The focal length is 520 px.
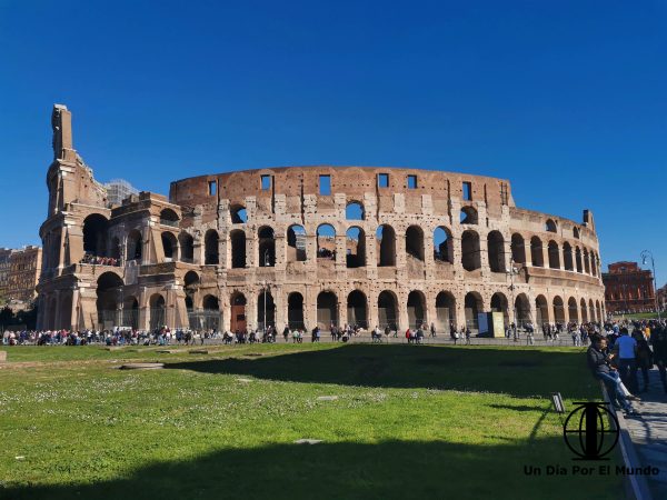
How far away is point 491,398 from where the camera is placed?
1107 centimetres

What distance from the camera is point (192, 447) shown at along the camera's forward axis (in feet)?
22.1

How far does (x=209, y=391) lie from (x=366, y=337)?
25560 mm

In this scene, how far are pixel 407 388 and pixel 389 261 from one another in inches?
1220

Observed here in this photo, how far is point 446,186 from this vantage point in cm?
4441

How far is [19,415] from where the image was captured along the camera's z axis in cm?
938

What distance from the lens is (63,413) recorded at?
9.39m

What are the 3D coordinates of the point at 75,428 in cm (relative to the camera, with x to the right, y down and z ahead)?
(-399, 276, 806)

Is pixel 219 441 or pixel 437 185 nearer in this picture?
pixel 219 441

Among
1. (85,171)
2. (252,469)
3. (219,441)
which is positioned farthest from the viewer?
(85,171)

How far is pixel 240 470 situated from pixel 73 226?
138 ft

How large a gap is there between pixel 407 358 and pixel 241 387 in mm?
9468

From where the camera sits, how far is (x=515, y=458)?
616cm

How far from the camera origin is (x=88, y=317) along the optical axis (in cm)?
3934

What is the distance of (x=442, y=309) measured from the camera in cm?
4256

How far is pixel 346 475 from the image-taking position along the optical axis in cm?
557

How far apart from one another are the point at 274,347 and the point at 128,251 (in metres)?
21.9

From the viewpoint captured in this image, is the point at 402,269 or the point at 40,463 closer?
the point at 40,463

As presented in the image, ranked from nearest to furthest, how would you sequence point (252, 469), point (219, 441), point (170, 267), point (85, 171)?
point (252, 469) → point (219, 441) → point (170, 267) → point (85, 171)

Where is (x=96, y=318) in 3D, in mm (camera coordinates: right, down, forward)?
(-18045, 5198, 39688)

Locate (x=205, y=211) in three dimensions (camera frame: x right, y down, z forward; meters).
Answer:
(-10.79, -3.22, 43.88)

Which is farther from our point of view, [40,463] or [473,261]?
[473,261]

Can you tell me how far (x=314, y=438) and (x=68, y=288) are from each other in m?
38.5
